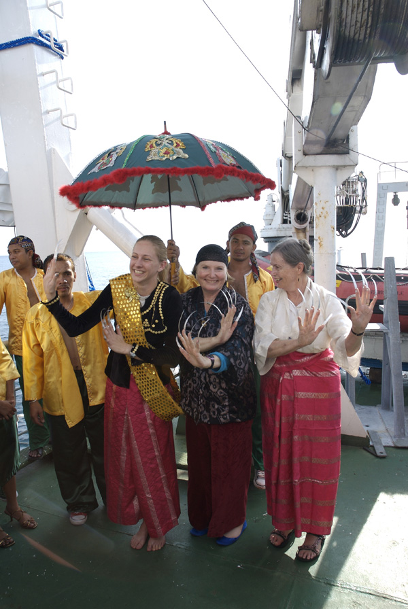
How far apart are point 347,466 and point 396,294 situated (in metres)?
1.76

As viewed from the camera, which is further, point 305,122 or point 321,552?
point 305,122

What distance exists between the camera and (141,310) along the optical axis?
7.88 ft

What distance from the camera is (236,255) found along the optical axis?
317cm

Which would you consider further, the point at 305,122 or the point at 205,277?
the point at 305,122

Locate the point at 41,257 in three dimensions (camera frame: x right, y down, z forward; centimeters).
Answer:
(-191, -55, 488)

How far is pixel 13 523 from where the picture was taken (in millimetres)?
2828

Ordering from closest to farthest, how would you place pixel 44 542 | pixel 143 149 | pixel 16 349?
pixel 143 149, pixel 44 542, pixel 16 349

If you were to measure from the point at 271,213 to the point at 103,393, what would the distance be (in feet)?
37.7

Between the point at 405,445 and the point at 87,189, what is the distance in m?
3.42

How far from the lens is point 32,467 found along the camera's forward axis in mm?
3576

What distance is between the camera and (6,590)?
2240mm

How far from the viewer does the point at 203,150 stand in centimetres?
215

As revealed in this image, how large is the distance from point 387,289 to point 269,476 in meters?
2.50

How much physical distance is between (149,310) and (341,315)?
1100 mm

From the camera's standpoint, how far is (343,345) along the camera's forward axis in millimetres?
2275

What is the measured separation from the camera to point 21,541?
263cm

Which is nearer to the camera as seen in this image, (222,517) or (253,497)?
(222,517)

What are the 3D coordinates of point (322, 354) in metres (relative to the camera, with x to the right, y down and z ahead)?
(0.69, 0.29, 2.39)

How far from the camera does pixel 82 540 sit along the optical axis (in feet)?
8.64

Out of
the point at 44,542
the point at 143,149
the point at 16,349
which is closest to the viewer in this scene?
the point at 143,149

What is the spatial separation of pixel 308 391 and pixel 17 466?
6.28 feet

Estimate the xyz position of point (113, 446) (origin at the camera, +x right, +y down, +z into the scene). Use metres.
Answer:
(-0.54, 0.85, 2.47)
